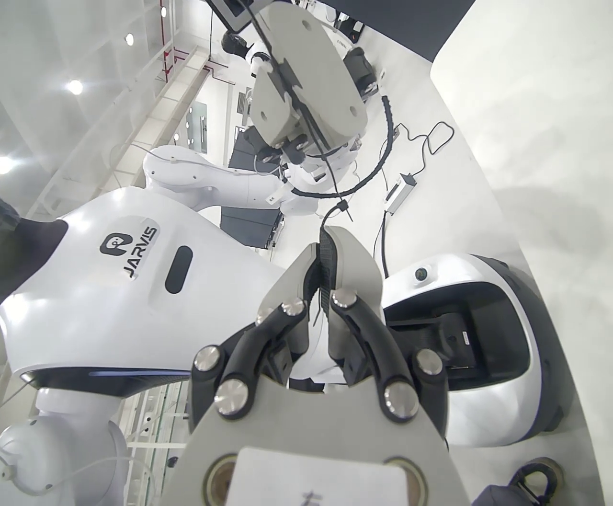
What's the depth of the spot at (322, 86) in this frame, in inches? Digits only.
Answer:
3.5
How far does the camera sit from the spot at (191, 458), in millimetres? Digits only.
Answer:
48
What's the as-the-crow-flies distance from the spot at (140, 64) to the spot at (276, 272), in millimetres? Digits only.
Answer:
6759
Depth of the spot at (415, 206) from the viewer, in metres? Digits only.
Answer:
1.415
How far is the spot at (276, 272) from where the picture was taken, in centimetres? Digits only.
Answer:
44.8
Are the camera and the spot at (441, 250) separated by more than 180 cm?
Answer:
No
